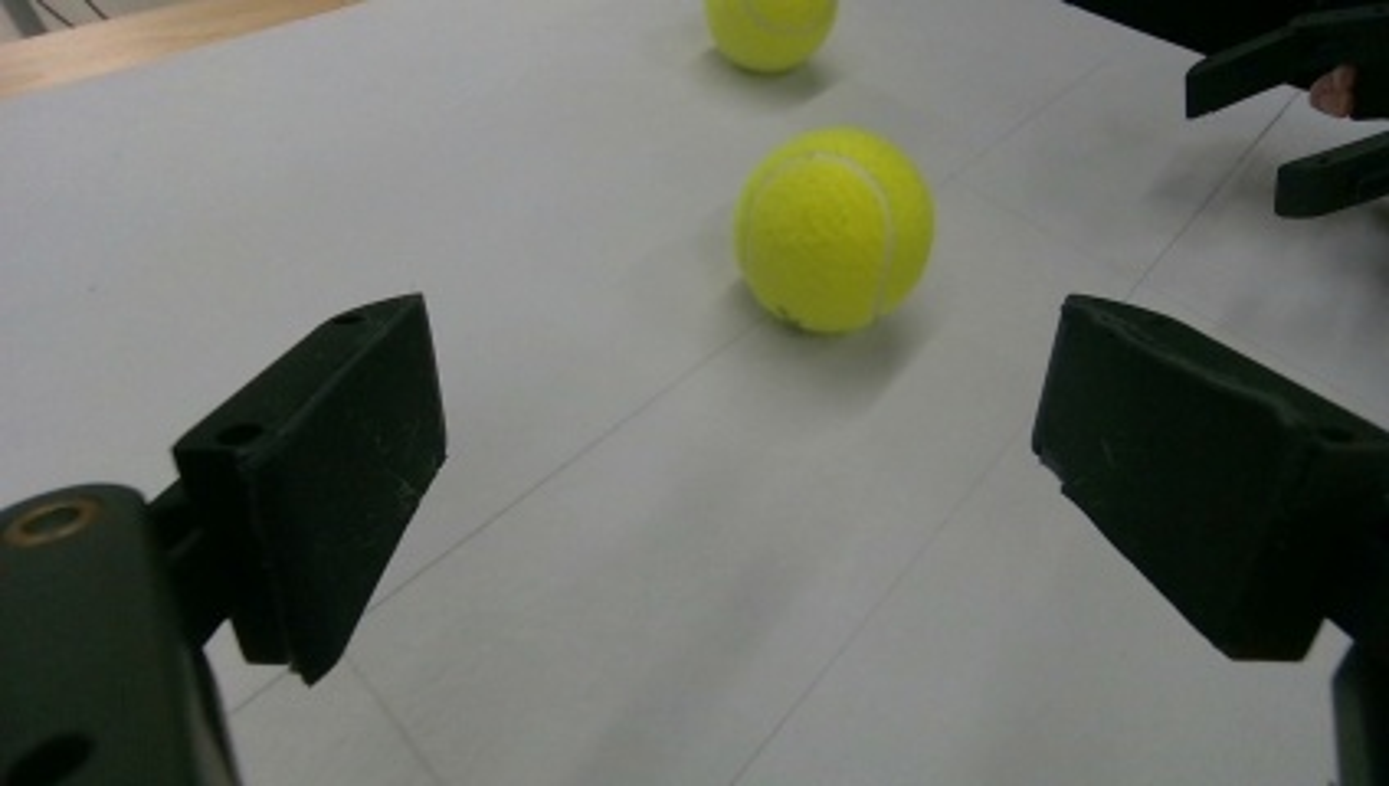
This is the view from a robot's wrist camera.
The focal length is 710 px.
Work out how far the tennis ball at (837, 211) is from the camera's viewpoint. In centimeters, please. 21.1 centimetres
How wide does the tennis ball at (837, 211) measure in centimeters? 6.2 centimetres
